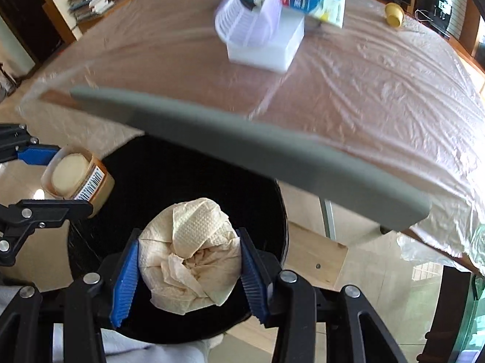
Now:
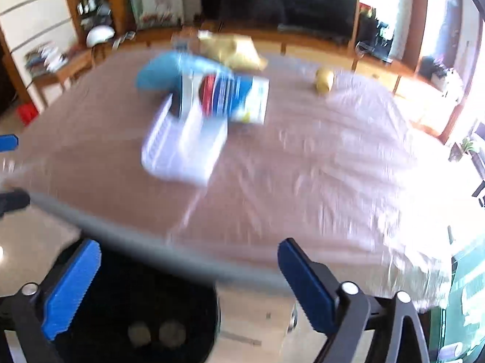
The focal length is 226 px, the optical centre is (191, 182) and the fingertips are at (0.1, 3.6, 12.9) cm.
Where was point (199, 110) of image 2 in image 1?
out of view
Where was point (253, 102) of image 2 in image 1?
[331, 4]
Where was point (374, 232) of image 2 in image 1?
[459, 166]
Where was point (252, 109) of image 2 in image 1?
[330, 10]
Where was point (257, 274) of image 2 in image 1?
[363, 166]
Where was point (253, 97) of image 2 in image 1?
[331, 0]
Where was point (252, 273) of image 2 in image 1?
[357, 164]
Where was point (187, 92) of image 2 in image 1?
out of view
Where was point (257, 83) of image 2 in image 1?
out of view
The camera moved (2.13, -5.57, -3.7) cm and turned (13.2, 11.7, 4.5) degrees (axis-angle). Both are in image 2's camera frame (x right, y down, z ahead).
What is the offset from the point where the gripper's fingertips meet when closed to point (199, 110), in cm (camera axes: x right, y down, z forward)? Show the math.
Match in image 1: out of view, so can't triangulate
Depth ~ 22.2 cm
Right of the camera ~ 0.8 cm
Down from the camera ~ -7.3 cm
From the fingertips = (right, down, depth) - fingertips = (0.8, -7.3, 22.2) - (0.1, 3.6, 12.9) = (0.7, -10.9, 9.3) cm
Is that point where the fingertips would close? no
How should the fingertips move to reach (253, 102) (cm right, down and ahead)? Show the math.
Match in image 1: (331, 4)
Lens distortion: too large to triangulate
Depth ~ 22.9 cm
Right of the camera ~ 6.7 cm
Down from the camera ~ -8.7 cm
From the fingertips = (right, down, depth) - fingertips = (6.7, -8.7, 22.9) - (0.1, 3.6, 12.9) = (6.6, -12.3, 10.0) cm
Is that point where the fingertips would close? no
